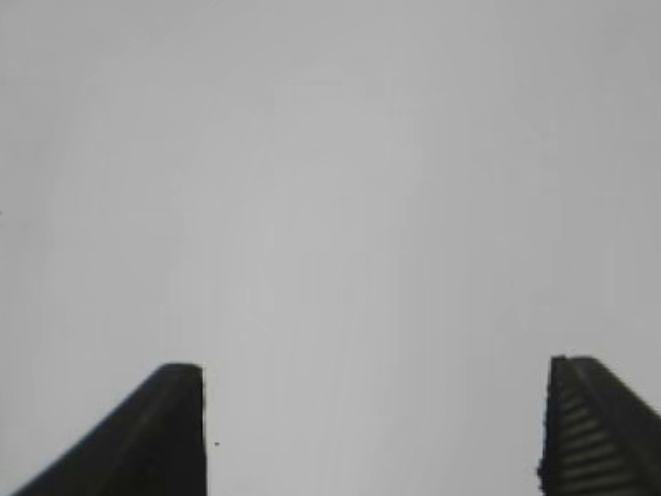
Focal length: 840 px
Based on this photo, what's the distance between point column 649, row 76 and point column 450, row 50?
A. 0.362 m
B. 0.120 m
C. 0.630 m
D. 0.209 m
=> B
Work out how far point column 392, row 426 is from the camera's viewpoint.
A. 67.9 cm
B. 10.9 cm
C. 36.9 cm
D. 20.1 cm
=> C
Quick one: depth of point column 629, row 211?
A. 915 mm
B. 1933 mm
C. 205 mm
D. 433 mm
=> D
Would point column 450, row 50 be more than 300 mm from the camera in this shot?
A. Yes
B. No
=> A
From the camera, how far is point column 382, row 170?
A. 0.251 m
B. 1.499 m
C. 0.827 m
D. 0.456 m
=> D
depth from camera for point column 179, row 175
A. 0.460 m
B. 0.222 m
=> A
